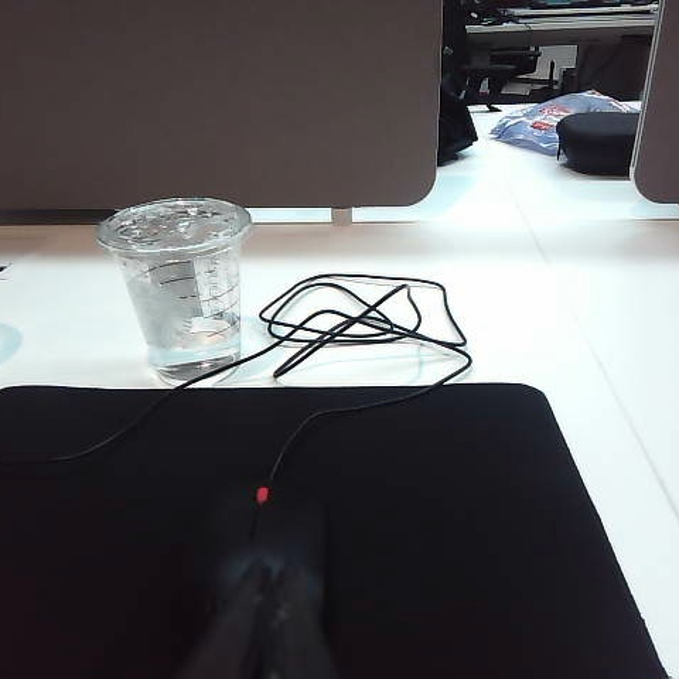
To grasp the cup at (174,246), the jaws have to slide left.
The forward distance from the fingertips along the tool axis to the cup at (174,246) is 28.0 centimetres.
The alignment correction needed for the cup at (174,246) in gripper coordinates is 9.1 centimetres left and 6.8 centimetres down.
